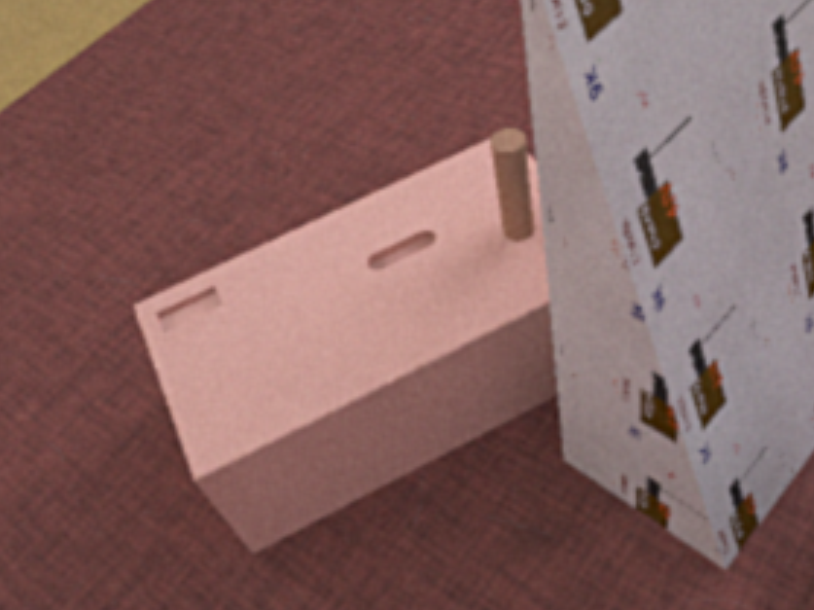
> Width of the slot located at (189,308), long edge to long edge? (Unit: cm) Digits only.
0.9
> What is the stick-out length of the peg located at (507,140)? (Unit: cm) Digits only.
3.6
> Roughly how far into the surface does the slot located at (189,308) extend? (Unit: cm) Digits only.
0.3
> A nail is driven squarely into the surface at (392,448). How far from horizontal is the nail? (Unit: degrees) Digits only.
0
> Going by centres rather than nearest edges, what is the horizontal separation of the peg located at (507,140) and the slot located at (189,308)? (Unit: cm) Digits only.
10.6
